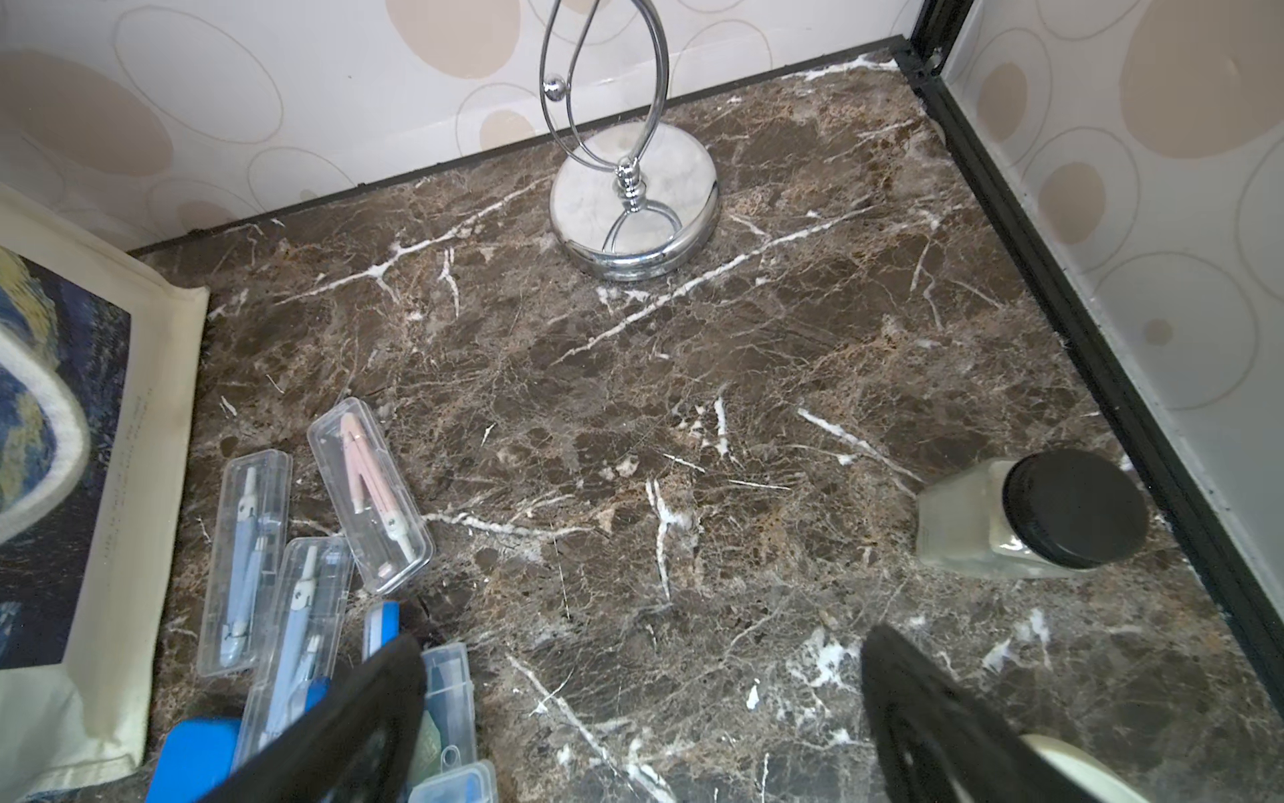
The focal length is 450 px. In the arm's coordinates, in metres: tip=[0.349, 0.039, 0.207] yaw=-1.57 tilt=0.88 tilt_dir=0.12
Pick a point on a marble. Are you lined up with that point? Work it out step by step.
Marble: pixel (671, 450)
Where the gripper would land if lowered straight down: (687, 625)
Gap right in the image ≈ -0.007 m
Gap up in the image ≈ 0.102 m
Image right, in the arm's axes = (cos(yaw), sin(yaw)) = (cos(-1.57), sin(-1.57)) = (0.001, -1.000)
Image up, in the arm's axes = (-sin(yaw), cos(yaw)) = (1.000, 0.001)
Move = gap right * image right + gap up * image up = -0.007 * (0.001, -1.000) + 0.102 * (1.000, 0.001) = (0.102, 0.007) m
New position = tip + move = (0.349, 0.039) + (0.102, 0.007) = (0.451, 0.046) m
Distance to move = sqrt(0.102^2 + 0.007^2) = 0.102 m
Lined up (within 0.02 m)? 0.102 >= 0.02, so no
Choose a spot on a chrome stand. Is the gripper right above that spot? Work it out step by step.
Chrome stand: pixel (635, 221)
Where the gripper would land if lowered straight down: (687, 625)
Gap right in the image ≈ -0.030 m
Gap up in the image ≈ 0.273 m
Image right, in the arm's axes = (cos(yaw), sin(yaw)) = (cos(-1.57), sin(-1.57)) = (0.001, -1.000)
Image up, in the arm's axes = (-sin(yaw), cos(yaw)) = (1.000, 0.001)
Move = gap right * image right + gap up * image up = -0.030 * (0.001, -1.000) + 0.273 * (1.000, 0.001) = (0.273, 0.030) m
New position = tip + move = (0.349, 0.039) + (0.273, 0.030) = (0.622, 0.069) m
Distance to move = sqrt(0.273^2 + 0.030^2) = 0.275 m
Lined up (within 0.02 m)? 0.275 >= 0.02, so no
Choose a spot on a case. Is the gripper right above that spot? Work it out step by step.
Case: pixel (381, 520)
Where the gripper would land if lowered straight down: (687, 625)
Gap right in the image ≈ -0.208 m
Gap up in the image ≈ 0.060 m
Image right, in the arm's axes = (cos(yaw), sin(yaw)) = (cos(-1.57), sin(-1.57)) = (0.001, -1.000)
Image up, in the arm's axes = (-sin(yaw), cos(yaw)) = (1.000, 0.001)
Move = gap right * image right + gap up * image up = -0.208 * (0.001, -1.000) + 0.060 * (1.000, 0.001) = (0.060, 0.208) m
New position = tip + move = (0.349, 0.039) + (0.060, 0.208) = (0.409, 0.247) m
Distance to move = sqrt(0.060^2 + 0.208^2) = 0.216 m
Lined up (within 0.02 m)? 0.216 >= 0.02, so no
